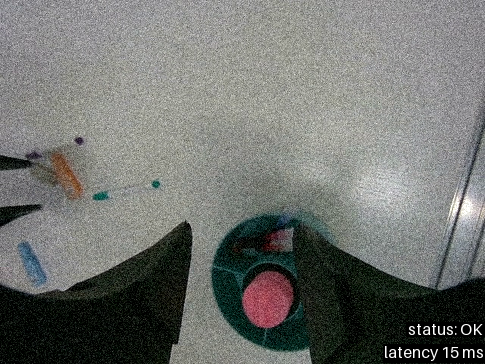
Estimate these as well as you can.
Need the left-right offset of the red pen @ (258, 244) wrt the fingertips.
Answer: right 1.5 cm
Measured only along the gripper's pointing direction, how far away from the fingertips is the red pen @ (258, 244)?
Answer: 9.0 cm
